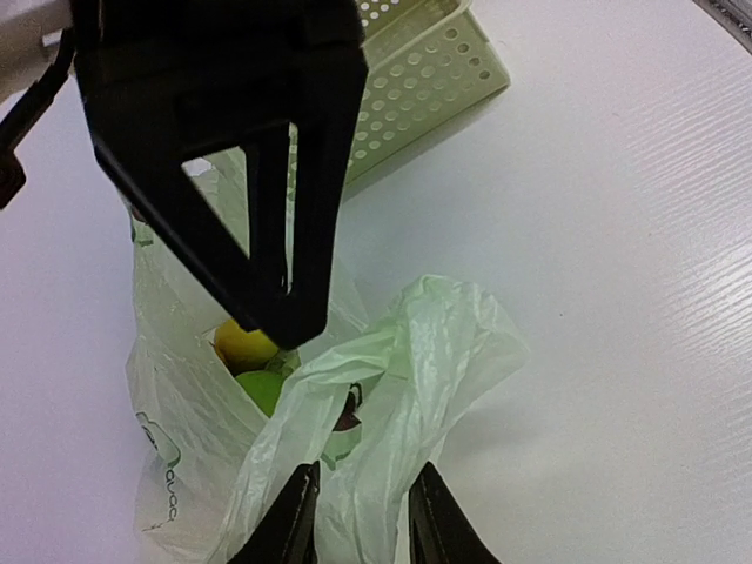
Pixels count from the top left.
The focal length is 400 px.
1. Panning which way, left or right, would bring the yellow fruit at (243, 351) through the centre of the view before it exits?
left
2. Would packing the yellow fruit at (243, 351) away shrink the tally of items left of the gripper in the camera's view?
yes
